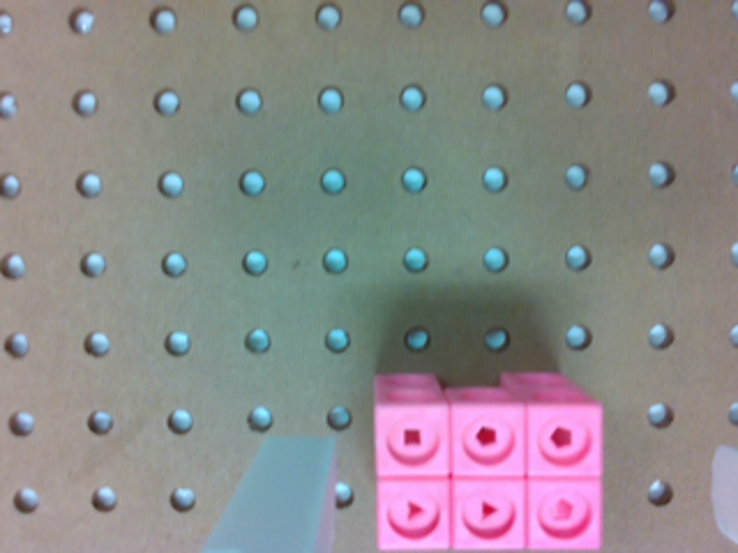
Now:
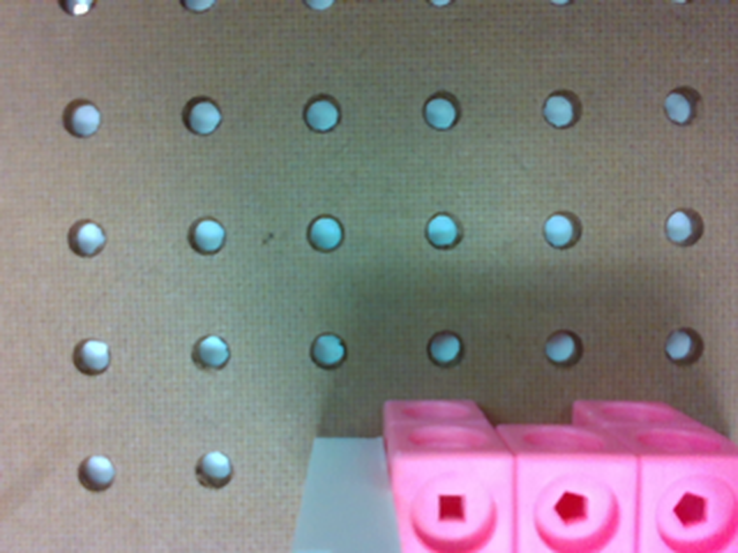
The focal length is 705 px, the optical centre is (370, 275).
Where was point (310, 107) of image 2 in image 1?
[324, 177]
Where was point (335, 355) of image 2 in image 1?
[342, 343]
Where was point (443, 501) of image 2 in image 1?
[407, 433]
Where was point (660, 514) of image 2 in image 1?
[541, 440]
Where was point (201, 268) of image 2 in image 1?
[251, 284]
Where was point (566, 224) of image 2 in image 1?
[499, 256]
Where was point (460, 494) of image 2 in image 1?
[417, 428]
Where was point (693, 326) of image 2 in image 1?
[585, 324]
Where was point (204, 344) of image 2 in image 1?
[252, 335]
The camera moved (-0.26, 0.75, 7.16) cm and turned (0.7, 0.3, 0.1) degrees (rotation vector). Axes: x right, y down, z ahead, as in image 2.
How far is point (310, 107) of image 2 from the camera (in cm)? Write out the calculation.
Same point in image 1: (324, 177)
Lens distortion: small
Corrected for the turn = (324, 177) rotated by (-0.7, -0.3, -0.1) degrees = (320, 186)
Disparity in y = 186 - 107 = 79 px
Pixels from centre = 186 - 275 = -89 px
Depth = (focal length * move down - pixels from centre * move ahead) / disparity = (705 * 0.75 - (-89) * 7.16) / 79 = (528.75 - (-637.24)) / 79 = 1165.99 / 79 = 14.8 cm
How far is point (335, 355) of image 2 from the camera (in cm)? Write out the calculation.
Same point in image 1: (342, 343)
Lens distortion: small
Corrected for the turn = (342, 343) rotated by (-0.7, -0.3, -0.1) degrees = (338, 352)
Disparity in x = 338 - 335 = 3 px, too small to triangulate
Depth: about 15.4 cm
